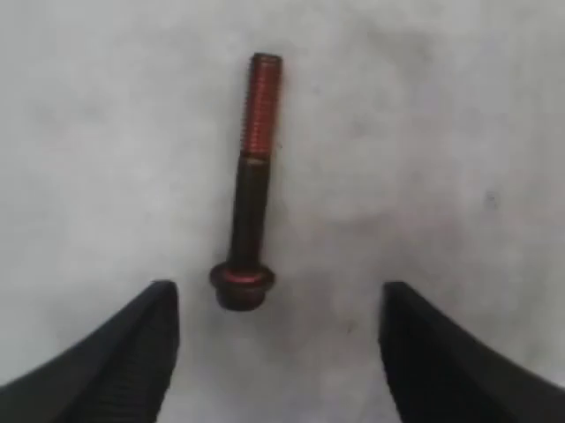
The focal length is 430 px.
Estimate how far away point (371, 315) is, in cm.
15.7
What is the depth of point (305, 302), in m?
0.15
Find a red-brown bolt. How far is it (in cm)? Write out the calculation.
Position in the image: (249, 176)
Edge pixels: (241, 310), (250, 63)
Apparent span = √((250 − 241)² + (310 − 63)²) = 247 px
Physical span ≈ 7.4 cm
Depth = focal length × physical span / apparent span = 430 × 7.4 / 247 = 12.9 cm
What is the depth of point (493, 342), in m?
0.17
